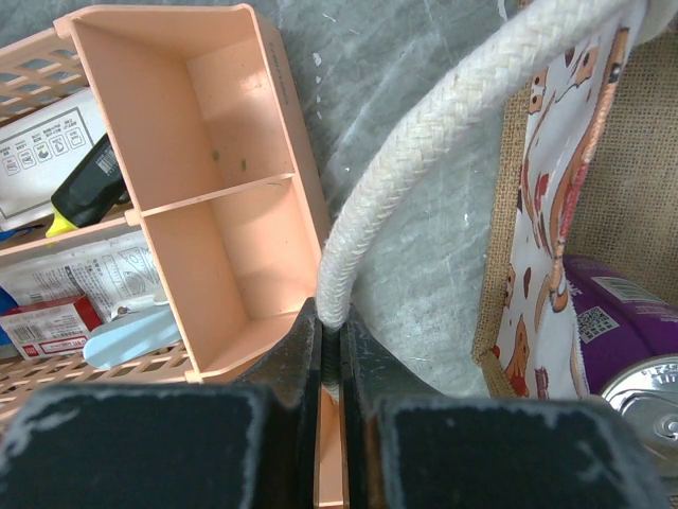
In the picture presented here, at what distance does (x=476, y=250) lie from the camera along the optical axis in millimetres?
247

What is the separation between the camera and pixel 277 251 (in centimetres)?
24.3

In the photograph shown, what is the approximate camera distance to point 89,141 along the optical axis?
0.228 meters

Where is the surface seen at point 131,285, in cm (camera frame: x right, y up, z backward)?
(-13.7, -1.9, -27.4)

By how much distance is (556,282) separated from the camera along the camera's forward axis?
0.336 feet

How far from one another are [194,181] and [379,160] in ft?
0.577

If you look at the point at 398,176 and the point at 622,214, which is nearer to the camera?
the point at 398,176

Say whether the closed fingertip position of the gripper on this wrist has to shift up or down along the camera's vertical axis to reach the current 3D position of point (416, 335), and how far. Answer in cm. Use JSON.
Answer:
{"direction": "down", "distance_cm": 3.2}

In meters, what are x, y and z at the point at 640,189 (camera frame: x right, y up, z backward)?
(0.162, 0.036, -0.220)

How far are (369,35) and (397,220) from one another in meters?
0.104

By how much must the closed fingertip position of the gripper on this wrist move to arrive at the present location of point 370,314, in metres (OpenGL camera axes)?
(0.020, -0.018, -0.120)

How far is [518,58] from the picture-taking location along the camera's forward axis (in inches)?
2.47

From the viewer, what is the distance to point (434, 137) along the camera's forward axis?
70mm

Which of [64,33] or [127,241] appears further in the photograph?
[127,241]

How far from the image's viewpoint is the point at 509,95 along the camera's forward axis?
0.066 metres

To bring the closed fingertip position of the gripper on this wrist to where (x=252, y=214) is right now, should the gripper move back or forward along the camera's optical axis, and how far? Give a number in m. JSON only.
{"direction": "forward", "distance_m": 0.089}

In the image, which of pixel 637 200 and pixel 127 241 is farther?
pixel 127 241

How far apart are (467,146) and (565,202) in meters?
0.145

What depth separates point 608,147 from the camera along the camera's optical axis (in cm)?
21.8

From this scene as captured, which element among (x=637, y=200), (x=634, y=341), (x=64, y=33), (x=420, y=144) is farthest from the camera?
(x=637, y=200)

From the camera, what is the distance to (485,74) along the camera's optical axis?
0.065m

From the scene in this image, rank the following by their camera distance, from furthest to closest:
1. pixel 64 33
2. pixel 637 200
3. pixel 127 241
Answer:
pixel 127 241 → pixel 637 200 → pixel 64 33

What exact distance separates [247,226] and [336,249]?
157 millimetres

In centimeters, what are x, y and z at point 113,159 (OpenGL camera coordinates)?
(-11.8, 5.1, -21.7)

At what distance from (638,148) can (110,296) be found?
1.076 ft

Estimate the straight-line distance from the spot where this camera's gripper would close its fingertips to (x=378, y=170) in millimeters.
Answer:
80

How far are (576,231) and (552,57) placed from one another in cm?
19.8
